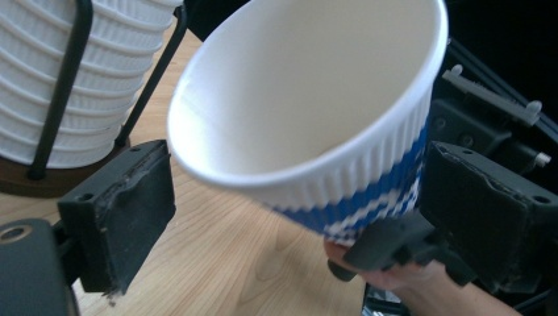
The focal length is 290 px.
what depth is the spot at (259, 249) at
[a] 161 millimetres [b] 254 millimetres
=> [b]
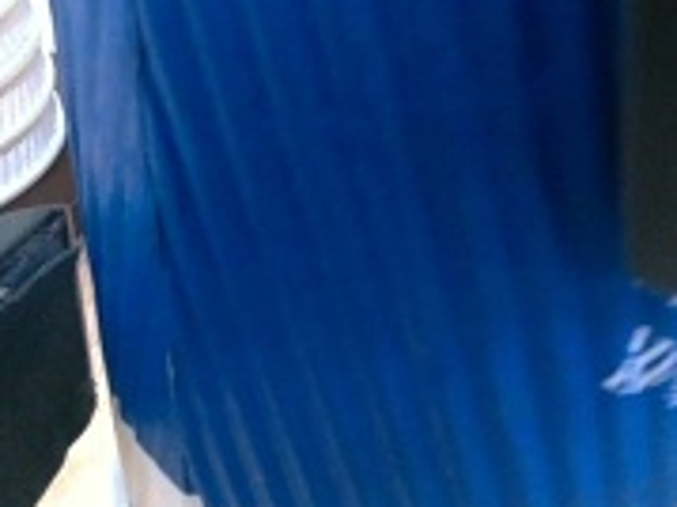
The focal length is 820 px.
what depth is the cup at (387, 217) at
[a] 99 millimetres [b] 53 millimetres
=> [b]
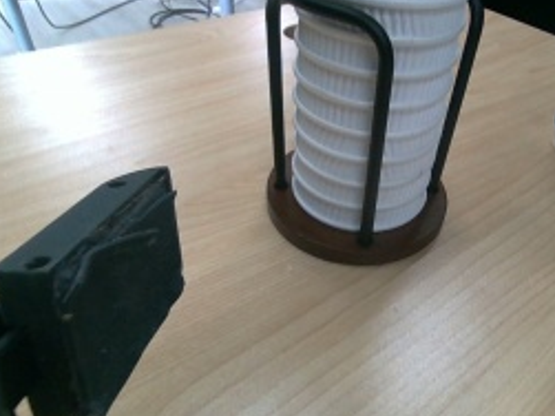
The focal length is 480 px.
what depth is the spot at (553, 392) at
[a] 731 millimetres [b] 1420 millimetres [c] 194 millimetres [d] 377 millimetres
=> [c]
